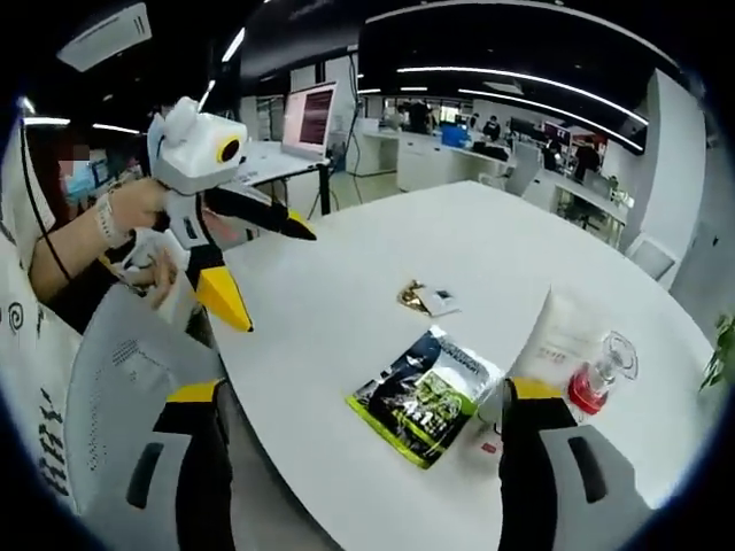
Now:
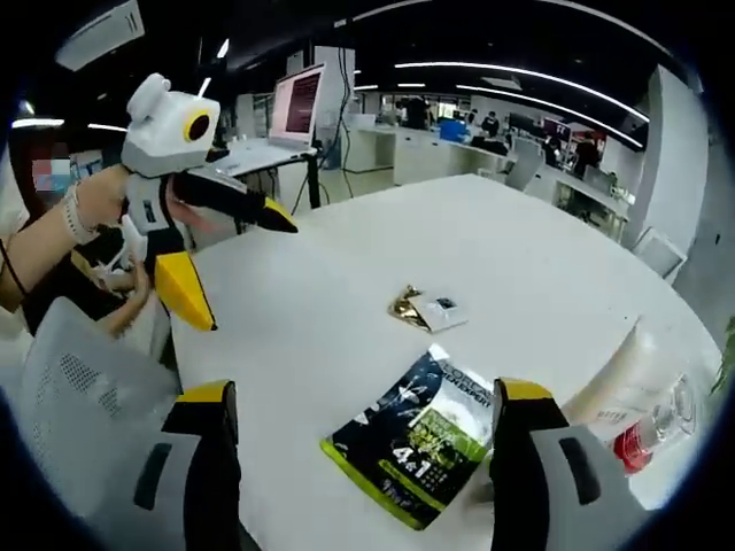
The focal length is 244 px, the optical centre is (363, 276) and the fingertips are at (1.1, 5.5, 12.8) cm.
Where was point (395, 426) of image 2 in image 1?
[404, 385]
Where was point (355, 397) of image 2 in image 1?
[369, 364]
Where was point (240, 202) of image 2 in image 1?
[265, 213]
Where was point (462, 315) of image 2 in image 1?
[457, 303]
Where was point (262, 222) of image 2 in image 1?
[285, 231]
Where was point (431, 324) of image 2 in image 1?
[431, 310]
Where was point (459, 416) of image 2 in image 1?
[454, 379]
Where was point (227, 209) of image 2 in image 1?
[254, 219]
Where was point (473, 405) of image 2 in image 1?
[465, 372]
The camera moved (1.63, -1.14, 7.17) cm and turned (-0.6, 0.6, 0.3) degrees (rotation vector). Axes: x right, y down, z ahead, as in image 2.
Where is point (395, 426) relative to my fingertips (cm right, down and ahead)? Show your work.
Match in image 1: (404, 385)
Lens distortion: too large to triangulate
Depth by eye ≈ 18.2 cm
Right of the camera ≈ 2.8 cm
Down from the camera ≈ 13.1 cm
Offset = (right, down, depth) - fingertips = (2.8, 13.1, 18.2) - (1.1, 5.5, 12.8) = (1.7, 7.6, 5.4) cm
If I closed now, would that point be between the fingertips? no
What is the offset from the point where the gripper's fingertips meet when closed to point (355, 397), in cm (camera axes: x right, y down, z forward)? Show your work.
Match in image 1: (369, 364)
Lens distortion: too large to triangulate
Depth by eye ≈ 20.9 cm
Right of the camera ≈ -0.8 cm
Down from the camera ≈ 11.4 cm
Offset = (right, down, depth) - fingertips = (-0.8, 11.4, 20.9) - (1.1, 5.5, 12.8) = (-1.9, 5.9, 8.1) cm
If I closed now, would that point be between the fingertips? no
